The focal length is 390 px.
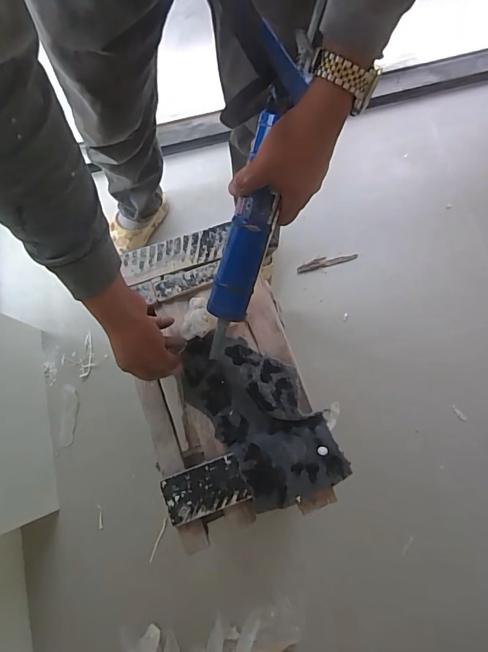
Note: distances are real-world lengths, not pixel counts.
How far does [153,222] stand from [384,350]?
72.6 centimetres

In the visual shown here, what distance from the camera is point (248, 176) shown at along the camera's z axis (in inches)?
15.74

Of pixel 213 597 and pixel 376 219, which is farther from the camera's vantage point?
pixel 376 219

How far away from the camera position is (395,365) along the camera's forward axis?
3.482ft

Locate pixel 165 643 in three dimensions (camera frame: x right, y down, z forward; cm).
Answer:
(-17.4, 70.0, 87.2)

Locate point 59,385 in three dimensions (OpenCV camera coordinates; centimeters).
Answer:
(-48.9, 15.8, 104.8)

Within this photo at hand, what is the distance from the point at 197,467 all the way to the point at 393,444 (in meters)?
0.654

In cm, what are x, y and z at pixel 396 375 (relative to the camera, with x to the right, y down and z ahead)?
(40.8, 13.1, 105.8)

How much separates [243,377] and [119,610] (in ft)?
2.452

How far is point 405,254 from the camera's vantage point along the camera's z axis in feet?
3.628

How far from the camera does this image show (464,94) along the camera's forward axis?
4.179 ft

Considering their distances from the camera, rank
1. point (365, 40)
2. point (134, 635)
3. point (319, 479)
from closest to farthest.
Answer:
point (365, 40) → point (319, 479) → point (134, 635)

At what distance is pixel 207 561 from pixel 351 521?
1.193 ft

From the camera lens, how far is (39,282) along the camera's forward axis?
1097 millimetres

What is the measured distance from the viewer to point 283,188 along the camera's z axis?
412 mm

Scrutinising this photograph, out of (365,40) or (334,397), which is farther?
(334,397)

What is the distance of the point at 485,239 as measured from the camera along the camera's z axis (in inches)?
43.71

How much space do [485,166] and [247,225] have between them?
1095 millimetres

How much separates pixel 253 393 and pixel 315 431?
0.320 ft

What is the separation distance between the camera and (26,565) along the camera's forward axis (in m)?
0.950

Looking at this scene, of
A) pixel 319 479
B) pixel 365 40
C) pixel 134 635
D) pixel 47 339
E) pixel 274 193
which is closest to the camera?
pixel 365 40

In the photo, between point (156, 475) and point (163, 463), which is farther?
point (156, 475)

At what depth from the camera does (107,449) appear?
3.356ft
